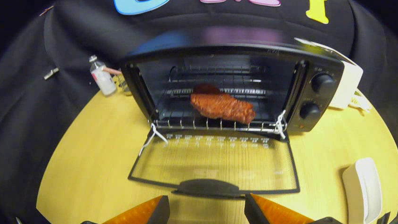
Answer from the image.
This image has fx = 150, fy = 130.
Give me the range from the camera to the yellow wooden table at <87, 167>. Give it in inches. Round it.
around 11 in
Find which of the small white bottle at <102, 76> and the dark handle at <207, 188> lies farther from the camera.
the small white bottle
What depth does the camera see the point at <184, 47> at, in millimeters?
around 182 mm
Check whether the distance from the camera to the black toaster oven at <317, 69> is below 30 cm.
yes
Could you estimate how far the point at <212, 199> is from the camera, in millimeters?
around 198 mm
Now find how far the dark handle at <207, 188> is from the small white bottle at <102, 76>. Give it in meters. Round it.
around 0.51 m
